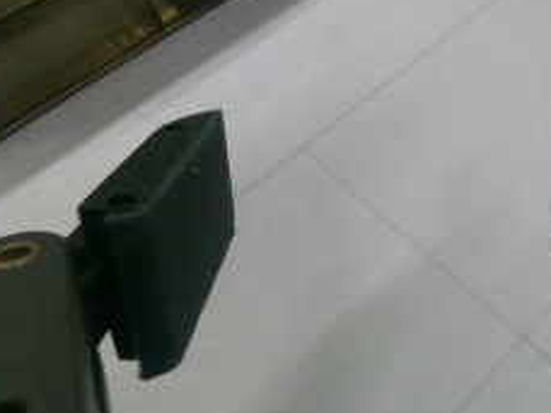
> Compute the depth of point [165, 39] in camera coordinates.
8.8in
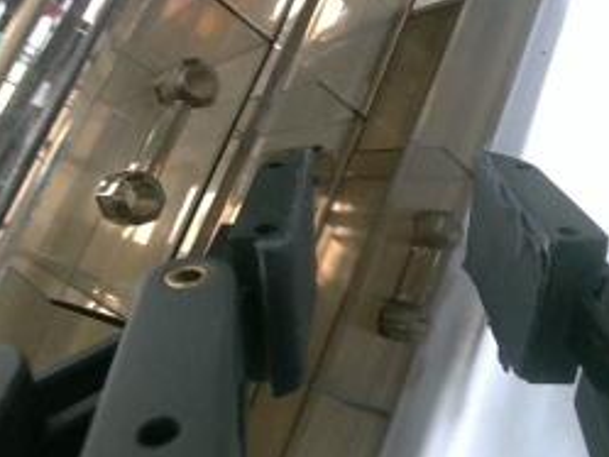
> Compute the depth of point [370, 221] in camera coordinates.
5.2in
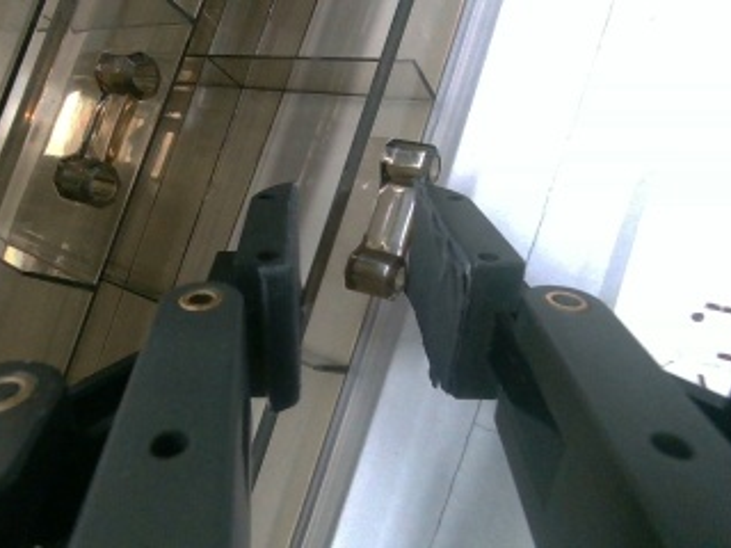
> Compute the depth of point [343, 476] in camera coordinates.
4.5in
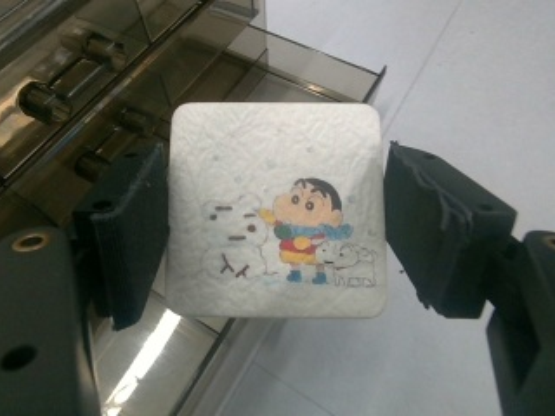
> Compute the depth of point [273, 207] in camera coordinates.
3.8in
